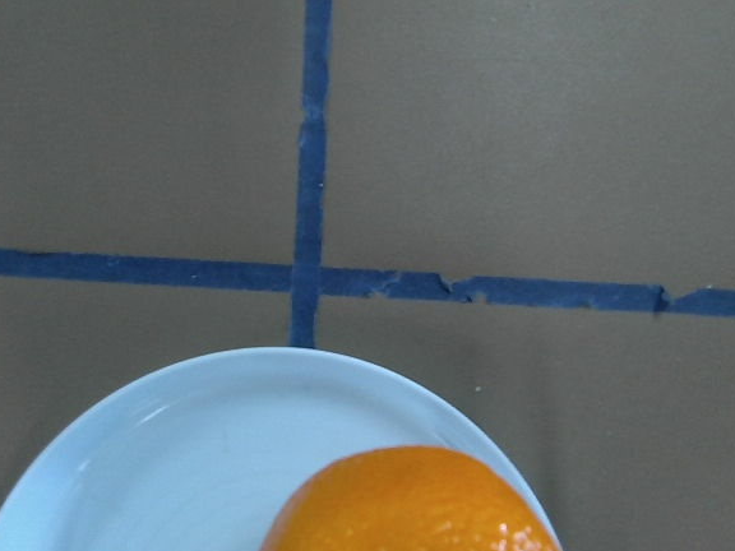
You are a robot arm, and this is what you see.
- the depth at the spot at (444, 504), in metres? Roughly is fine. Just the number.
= 0.14
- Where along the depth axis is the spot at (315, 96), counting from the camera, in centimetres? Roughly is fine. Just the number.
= 22
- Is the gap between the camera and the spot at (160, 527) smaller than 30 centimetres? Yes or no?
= Yes
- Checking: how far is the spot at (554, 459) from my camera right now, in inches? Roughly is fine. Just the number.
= 8
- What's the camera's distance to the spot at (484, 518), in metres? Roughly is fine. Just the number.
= 0.14
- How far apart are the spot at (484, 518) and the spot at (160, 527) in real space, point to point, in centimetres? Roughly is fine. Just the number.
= 12
